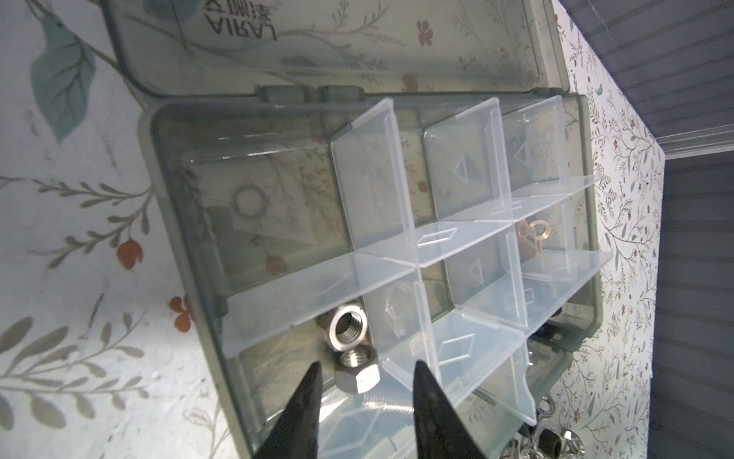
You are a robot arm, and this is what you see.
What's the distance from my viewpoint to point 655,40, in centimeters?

36.1 centimeters.

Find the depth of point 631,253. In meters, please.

0.445 meters.

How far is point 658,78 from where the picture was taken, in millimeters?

423 millimeters.

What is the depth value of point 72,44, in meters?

0.092 meters.

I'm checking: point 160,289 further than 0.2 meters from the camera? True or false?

False.

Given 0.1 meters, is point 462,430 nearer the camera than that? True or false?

True.

